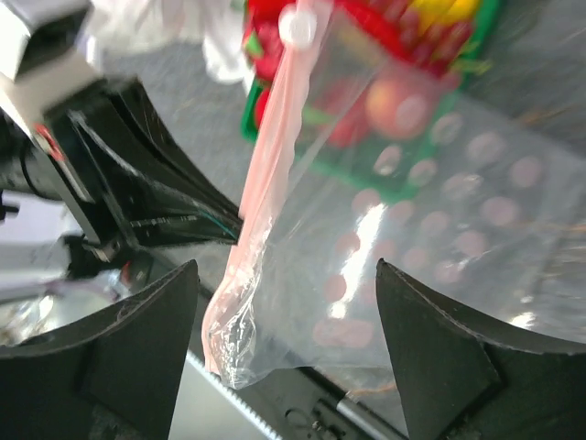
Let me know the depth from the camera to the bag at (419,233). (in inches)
The depth is 15.8 inches.
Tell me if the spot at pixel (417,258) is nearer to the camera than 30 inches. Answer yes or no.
Yes.
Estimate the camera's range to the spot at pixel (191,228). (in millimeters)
It's 240 millimeters away.
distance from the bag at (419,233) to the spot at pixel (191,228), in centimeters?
My estimate is 26.6 centimeters.
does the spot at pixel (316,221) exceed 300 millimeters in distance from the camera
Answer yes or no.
Yes.
